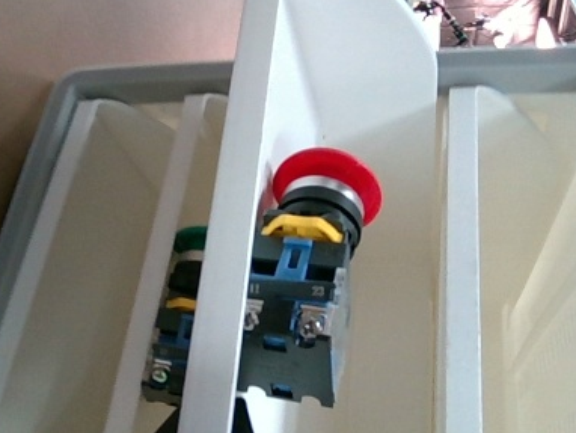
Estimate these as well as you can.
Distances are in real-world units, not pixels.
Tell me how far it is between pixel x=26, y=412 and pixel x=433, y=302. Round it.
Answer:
19 centimetres
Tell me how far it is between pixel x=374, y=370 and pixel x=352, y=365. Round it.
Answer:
1 centimetre
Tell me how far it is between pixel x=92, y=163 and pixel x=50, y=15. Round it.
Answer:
9 centimetres
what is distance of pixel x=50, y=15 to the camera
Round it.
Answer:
31 centimetres
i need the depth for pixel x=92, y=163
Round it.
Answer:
31 centimetres
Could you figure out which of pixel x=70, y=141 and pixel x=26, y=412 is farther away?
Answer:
pixel x=70, y=141
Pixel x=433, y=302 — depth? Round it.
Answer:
26 centimetres
